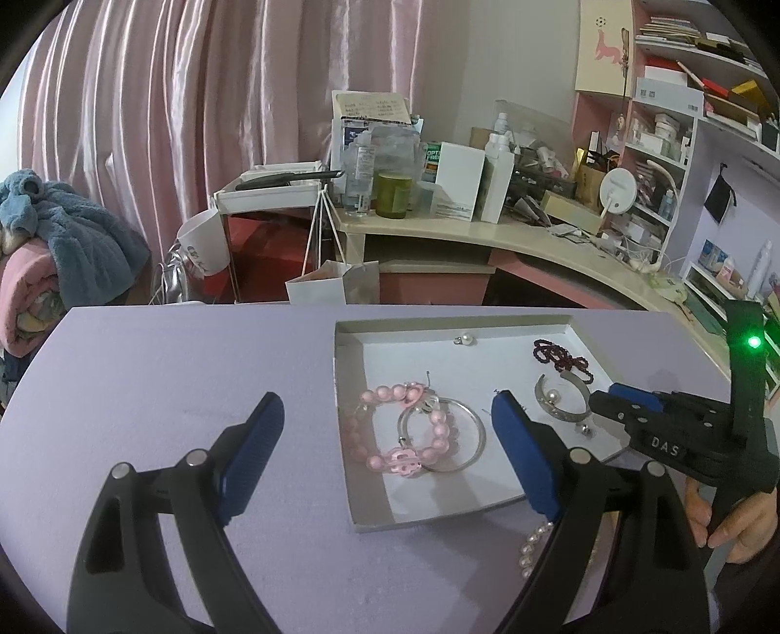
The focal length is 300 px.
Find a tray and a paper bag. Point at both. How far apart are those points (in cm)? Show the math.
Tray: pixel (385, 350), depth ≈ 29.7 cm
Paper bag: pixel (337, 283), depth ≈ 55.4 cm
Offset in the image plane ≈ 13.6 cm
Depth offset = 55.4 - 29.7 = 25.7 cm
Total distance = sqrt(offset in the image plane^2 + depth offset^2) = sqrt(13.6^2 + 25.7^2) = 29.1 cm
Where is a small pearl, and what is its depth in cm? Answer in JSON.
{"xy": [437, 417], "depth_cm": 22.6}
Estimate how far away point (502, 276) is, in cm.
76.9
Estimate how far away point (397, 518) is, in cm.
16.7
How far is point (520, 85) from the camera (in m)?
0.768
